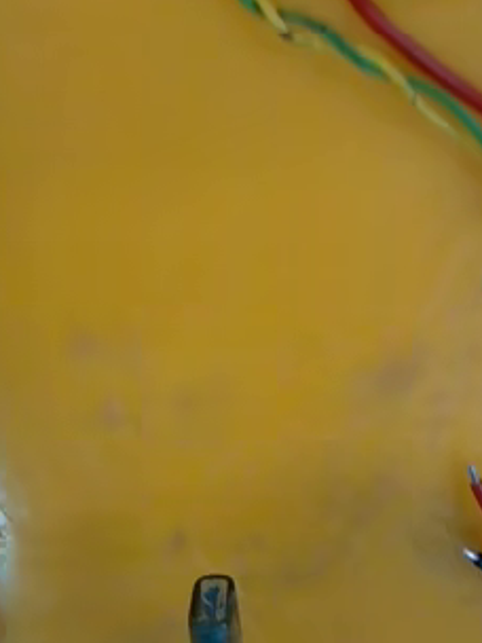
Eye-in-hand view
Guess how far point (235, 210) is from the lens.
9.5 cm

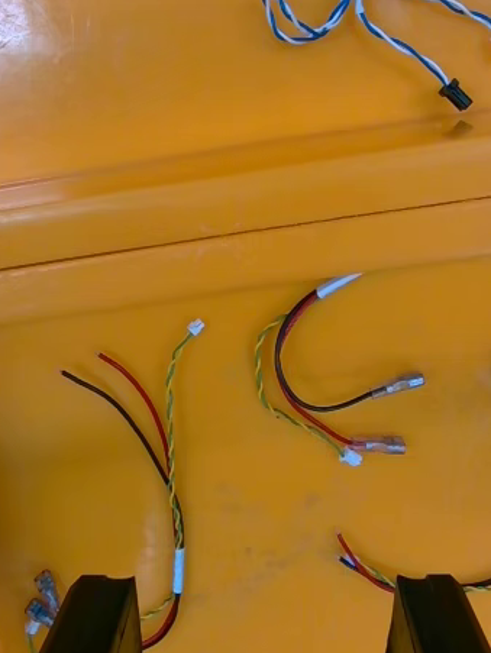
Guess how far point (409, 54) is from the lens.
19.0 cm

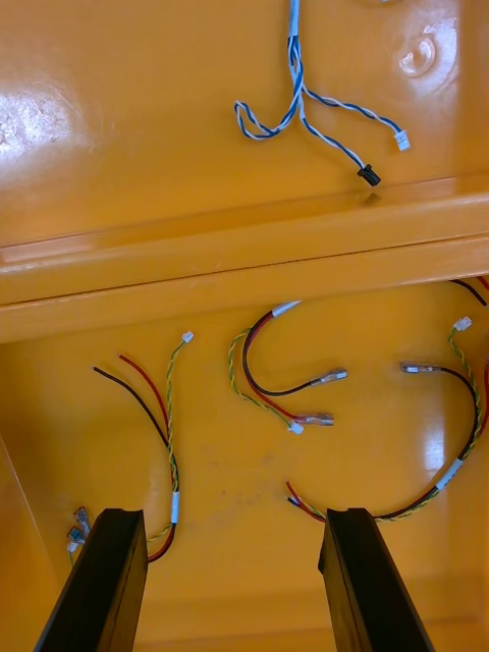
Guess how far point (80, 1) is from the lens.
17.7 cm

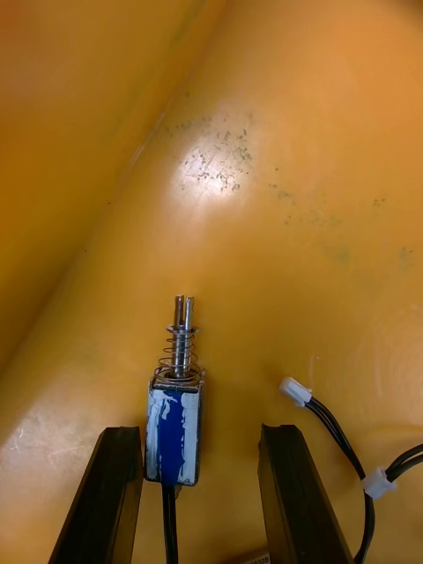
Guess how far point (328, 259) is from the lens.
10.3 cm

